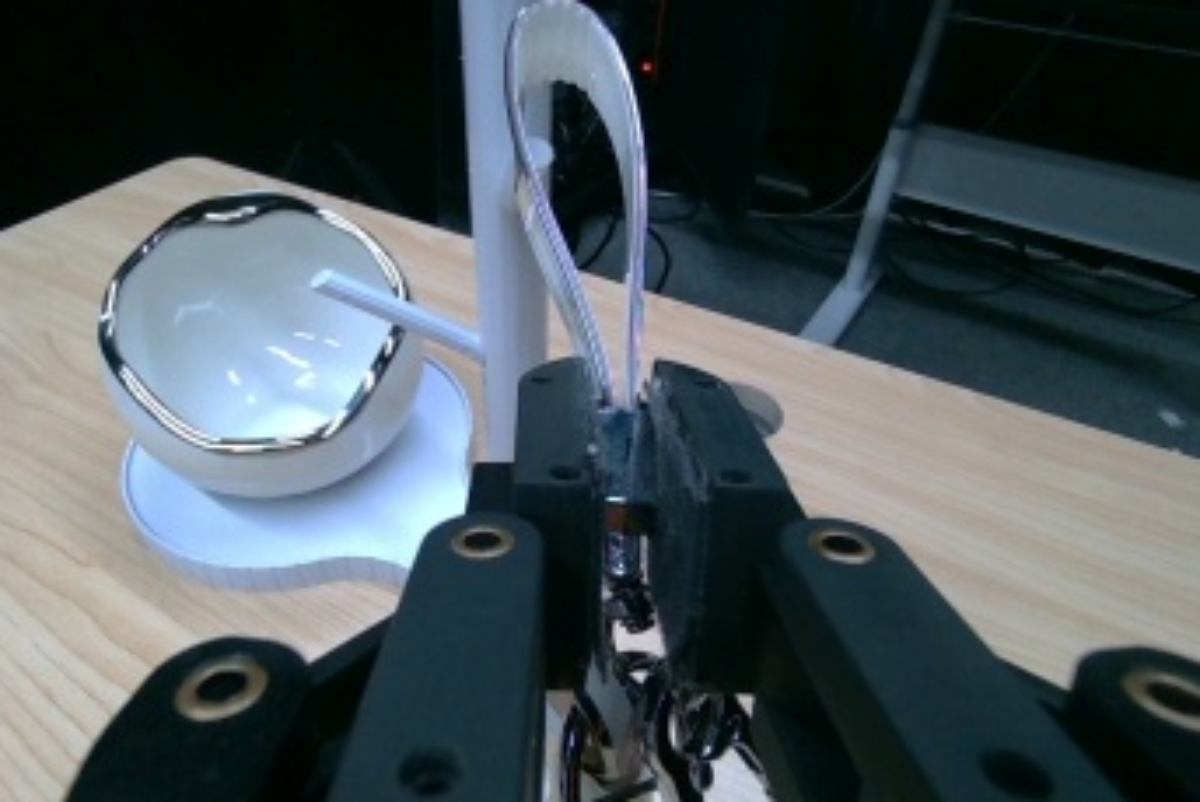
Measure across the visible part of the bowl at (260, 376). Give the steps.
Physical span ≈ 12.7 cm
Edges: (226, 196), (292, 493)
Span in the image = √((292 − 226)² + (493 − 196)²) = 304 px
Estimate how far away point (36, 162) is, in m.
1.11
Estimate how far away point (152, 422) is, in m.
0.29
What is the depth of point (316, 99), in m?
1.56
